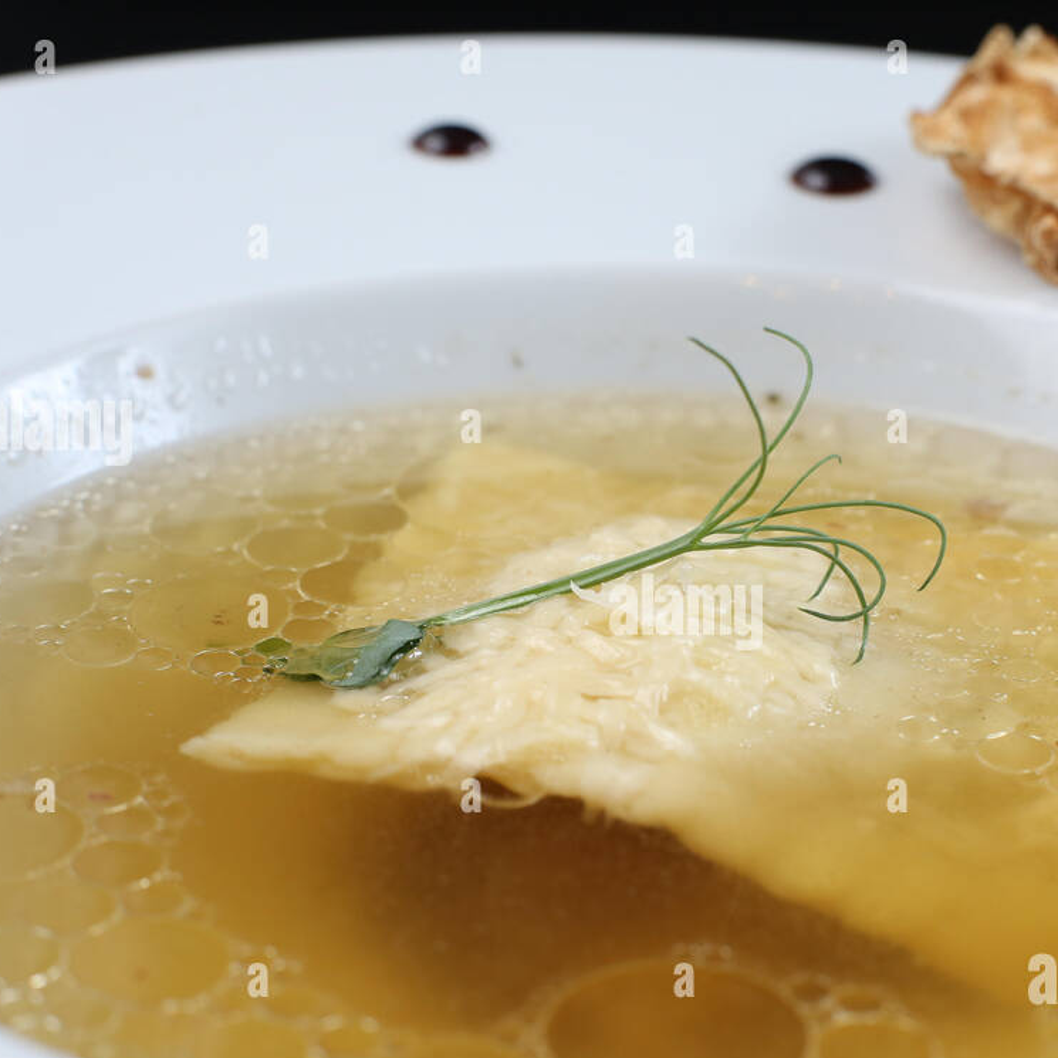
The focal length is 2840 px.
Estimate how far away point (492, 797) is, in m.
0.226
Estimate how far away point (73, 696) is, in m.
0.237
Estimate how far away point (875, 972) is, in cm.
21.3
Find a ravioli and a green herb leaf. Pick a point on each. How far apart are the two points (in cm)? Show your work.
Ravioli: at (813, 710), depth: about 23.3 cm
Green herb leaf: at (705, 538), depth: about 25.1 cm
Difference in the image plane: about 1.7 cm
Depth difference = 25.1 - 23.3 = 1.8 cm
Distance = sqrt(difference in the image plane^2 + depth difference^2) = sqrt(1.7^2 + 1.8^2) = 2.5 cm
